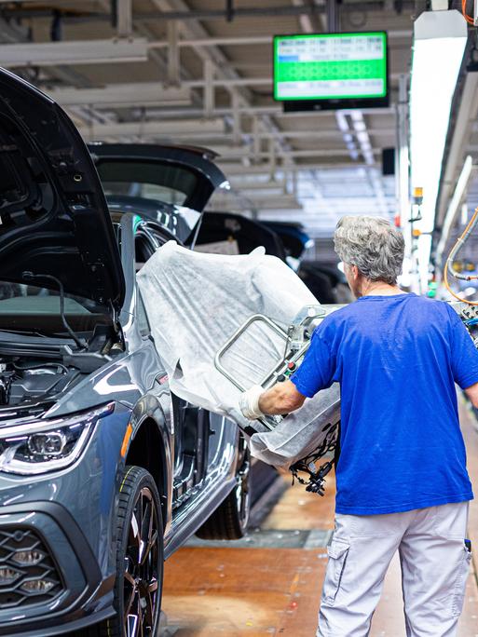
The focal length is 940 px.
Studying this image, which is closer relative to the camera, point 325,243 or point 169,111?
point 169,111

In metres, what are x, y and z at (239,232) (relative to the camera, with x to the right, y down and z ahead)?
(0.00, -0.74, 8.06)

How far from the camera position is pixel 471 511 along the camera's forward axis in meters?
6.68

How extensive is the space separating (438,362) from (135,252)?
6.36 ft

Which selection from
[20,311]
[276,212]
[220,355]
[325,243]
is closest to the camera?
[220,355]

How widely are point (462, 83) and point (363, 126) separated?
9202 mm

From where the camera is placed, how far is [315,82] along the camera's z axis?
357 inches

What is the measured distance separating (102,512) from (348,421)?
80 centimetres

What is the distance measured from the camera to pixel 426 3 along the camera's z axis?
17.4 ft

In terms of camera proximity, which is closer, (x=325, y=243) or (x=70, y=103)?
(x=70, y=103)

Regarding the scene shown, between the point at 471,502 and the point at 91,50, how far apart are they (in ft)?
16.6

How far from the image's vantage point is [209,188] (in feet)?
19.2

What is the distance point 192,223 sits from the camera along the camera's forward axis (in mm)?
5449

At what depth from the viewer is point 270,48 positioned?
42.9 feet

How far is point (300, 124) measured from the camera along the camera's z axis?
58.3 ft

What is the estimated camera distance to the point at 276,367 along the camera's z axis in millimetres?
3301

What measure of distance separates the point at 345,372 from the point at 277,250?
17.5 ft

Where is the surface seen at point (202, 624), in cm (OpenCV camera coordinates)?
(-17, 140, 429)

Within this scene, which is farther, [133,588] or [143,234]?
[143,234]

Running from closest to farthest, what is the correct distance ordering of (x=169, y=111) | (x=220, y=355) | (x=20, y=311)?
(x=220, y=355) < (x=20, y=311) < (x=169, y=111)

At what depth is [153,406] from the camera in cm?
352

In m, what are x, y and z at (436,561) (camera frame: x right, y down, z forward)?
(0.60, 0.73, 2.83)

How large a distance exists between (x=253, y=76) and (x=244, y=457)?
32.9 feet
